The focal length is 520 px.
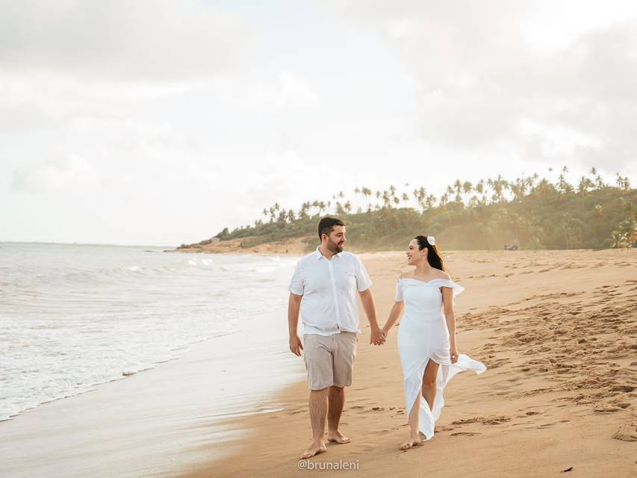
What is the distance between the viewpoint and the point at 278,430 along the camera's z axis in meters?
5.54

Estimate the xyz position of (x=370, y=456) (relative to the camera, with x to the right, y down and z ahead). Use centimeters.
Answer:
(44, 182, 434)

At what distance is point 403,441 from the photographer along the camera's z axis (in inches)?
178

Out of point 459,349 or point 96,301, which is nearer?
point 459,349

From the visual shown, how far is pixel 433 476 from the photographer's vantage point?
3.70m

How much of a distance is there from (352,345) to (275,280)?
2731cm

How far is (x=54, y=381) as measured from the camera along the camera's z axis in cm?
859

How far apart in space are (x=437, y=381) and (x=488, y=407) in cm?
93

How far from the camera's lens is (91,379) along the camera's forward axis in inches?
343

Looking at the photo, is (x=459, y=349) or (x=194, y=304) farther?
(x=194, y=304)

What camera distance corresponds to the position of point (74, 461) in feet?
16.9

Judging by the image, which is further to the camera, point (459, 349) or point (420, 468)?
point (459, 349)

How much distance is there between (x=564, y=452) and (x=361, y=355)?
5.66 meters

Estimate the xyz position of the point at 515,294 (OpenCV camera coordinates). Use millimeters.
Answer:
(5159, 1458, 13510)

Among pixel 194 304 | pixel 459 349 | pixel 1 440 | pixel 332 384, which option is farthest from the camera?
pixel 194 304

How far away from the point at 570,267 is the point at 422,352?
1529cm

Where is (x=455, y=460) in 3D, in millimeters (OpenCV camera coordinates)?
(1035, 1667, 3896)

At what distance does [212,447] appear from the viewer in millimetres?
5177

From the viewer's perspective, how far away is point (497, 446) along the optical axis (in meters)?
3.99

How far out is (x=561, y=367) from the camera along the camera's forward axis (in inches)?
239

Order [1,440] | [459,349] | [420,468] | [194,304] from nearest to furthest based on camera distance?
1. [420,468]
2. [1,440]
3. [459,349]
4. [194,304]

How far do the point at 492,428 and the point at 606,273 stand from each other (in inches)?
434

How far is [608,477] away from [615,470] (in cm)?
11
